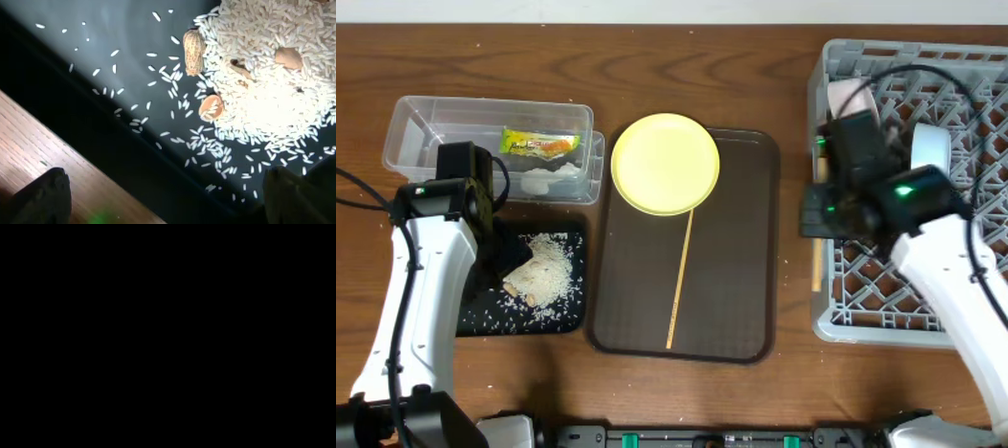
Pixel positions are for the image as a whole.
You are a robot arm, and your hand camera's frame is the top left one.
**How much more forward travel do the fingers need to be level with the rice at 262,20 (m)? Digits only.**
0.098

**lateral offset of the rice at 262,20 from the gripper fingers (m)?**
right 0.055

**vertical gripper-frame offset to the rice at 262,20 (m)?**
up 0.022

